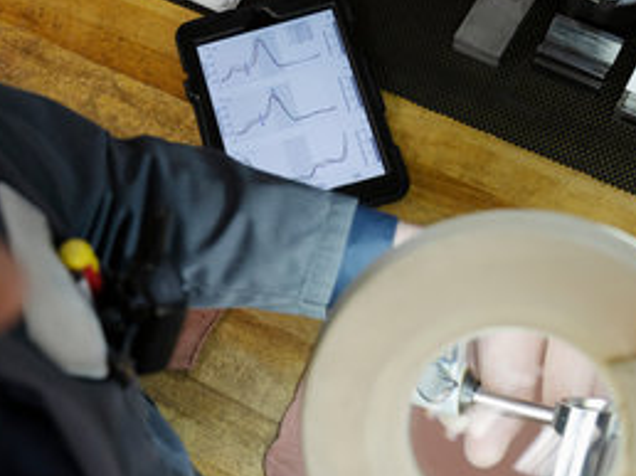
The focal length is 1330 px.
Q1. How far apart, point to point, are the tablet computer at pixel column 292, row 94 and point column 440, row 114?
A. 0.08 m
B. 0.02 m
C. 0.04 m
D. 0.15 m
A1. D.

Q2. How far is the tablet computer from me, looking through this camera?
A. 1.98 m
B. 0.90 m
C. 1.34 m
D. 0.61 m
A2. C.

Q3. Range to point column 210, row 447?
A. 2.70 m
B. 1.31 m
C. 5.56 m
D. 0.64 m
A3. B.

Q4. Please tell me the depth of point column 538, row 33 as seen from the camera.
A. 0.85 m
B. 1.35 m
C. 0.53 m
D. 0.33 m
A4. B.

